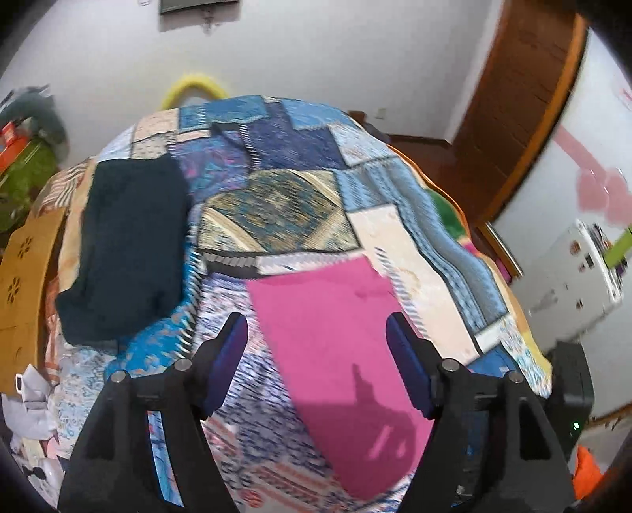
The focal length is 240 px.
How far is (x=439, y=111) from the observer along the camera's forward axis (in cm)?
166.7

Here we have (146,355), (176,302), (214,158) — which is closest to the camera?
(146,355)

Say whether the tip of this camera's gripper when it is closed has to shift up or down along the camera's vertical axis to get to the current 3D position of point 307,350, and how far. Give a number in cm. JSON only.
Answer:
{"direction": "down", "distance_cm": 5.7}

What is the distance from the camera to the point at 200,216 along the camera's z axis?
0.330 m

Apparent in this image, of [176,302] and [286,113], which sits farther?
[286,113]

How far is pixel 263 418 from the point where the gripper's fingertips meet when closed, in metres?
0.106

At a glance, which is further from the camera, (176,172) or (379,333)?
(176,172)

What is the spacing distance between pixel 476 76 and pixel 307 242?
226.5cm

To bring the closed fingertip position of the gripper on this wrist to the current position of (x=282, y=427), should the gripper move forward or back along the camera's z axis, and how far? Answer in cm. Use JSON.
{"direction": "forward", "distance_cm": 2.2}

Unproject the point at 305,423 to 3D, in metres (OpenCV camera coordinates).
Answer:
(-0.009, 0.134, 0.159)

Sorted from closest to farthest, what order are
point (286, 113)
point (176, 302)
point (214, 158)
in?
1. point (176, 302)
2. point (214, 158)
3. point (286, 113)

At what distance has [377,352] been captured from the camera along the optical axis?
8.76 inches

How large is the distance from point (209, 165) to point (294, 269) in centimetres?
35.4

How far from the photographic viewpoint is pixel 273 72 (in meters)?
1.075

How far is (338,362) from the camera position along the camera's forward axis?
211mm

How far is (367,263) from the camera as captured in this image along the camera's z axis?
335mm

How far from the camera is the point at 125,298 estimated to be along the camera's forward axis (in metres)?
0.234

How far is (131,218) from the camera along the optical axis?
0.959 ft

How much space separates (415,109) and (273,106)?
5.174 ft

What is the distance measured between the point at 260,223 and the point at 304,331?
0.178 metres

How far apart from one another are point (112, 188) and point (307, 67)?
131.4cm

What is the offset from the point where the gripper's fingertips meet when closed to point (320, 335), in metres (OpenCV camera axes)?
(0.003, 0.047, 0.104)

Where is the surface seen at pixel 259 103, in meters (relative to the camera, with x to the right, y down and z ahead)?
(-0.165, -0.432, 0.587)

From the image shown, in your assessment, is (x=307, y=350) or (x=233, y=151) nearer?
(x=307, y=350)

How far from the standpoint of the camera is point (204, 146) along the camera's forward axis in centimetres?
49.6

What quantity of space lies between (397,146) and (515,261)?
1.267 meters

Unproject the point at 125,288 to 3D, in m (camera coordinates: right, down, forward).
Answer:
(-0.246, 0.044, 0.239)
